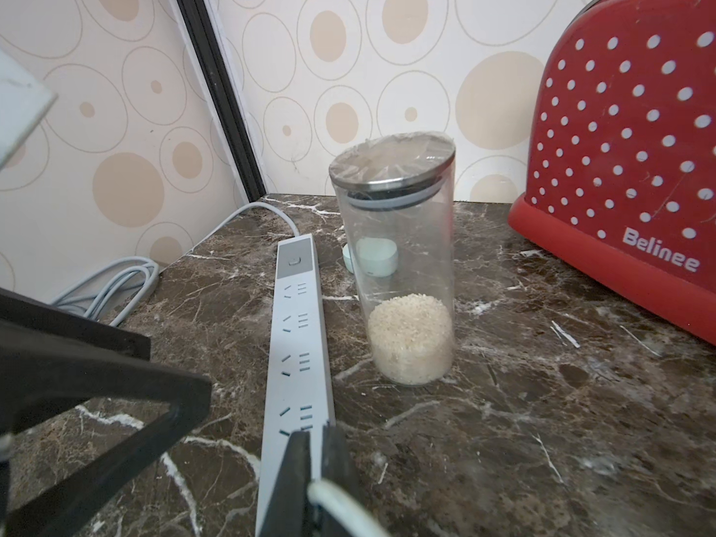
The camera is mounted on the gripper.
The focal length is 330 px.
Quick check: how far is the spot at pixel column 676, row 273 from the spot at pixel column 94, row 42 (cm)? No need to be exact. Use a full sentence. The distance separating the spot at pixel column 676, row 273 and the spot at pixel column 94, row 42 is roughly 65 cm.
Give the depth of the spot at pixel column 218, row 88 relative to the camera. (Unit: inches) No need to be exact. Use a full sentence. The camera sees the spot at pixel column 218, row 88 at a depth of 21 in.
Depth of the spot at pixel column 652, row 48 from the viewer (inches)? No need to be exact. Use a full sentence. The range from the camera to the spot at pixel column 652, row 48 is 8 in.
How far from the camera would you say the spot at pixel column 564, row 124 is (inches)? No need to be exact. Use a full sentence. The camera is separated from the spot at pixel column 564, row 124 by 11 in.
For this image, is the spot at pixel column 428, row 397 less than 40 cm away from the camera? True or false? True
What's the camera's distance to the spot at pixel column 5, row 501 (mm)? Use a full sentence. Measured from the camera, the spot at pixel column 5, row 501 is 68 mm away.
